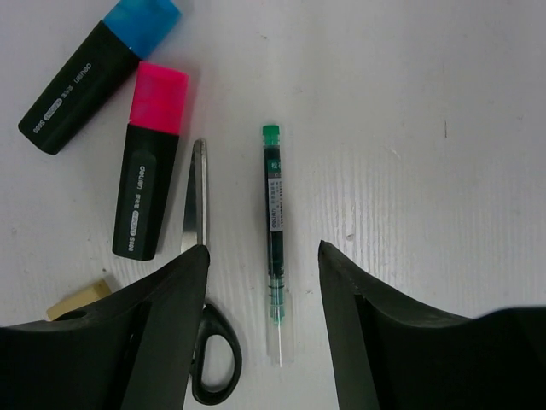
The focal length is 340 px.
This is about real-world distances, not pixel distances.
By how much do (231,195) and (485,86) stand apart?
0.156 meters

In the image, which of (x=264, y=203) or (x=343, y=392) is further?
(x=264, y=203)

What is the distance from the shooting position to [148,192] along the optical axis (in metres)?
0.179

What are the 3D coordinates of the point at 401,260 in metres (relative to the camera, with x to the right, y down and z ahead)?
(0.076, 0.032, 0.202)

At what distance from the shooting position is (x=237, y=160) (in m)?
0.191

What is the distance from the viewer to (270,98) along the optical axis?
187 millimetres

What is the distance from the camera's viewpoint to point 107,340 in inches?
2.46

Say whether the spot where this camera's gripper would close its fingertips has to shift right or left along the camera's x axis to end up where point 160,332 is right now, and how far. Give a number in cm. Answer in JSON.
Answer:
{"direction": "left", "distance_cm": 2.5}

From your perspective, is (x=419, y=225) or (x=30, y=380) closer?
(x=30, y=380)

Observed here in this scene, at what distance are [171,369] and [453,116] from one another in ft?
0.619

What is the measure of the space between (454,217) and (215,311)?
6.00 inches

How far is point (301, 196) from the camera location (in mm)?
195

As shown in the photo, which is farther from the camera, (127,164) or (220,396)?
(220,396)

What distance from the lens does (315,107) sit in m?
0.188

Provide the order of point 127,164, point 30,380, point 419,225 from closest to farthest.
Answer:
point 30,380 < point 127,164 < point 419,225

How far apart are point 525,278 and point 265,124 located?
0.603 feet

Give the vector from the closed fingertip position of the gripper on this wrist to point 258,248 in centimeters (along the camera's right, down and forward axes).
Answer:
(-0.5, 0.5, 4.9)

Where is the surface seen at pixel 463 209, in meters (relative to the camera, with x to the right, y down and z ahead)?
(0.112, 0.001, 0.198)

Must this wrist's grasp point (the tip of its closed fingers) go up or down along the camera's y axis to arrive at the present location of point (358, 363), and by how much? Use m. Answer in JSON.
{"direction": "down", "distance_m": 0.018}

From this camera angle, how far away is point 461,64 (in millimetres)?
186

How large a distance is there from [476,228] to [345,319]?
5.79 inches

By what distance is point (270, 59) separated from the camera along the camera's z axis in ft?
0.603

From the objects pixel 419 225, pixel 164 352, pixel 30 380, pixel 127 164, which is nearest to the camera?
pixel 30 380

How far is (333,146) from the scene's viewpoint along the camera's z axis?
191mm

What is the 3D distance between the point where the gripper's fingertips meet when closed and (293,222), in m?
0.052

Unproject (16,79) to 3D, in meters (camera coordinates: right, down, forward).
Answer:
(-0.141, -0.070, 0.182)

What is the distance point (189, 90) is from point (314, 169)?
8.2 cm
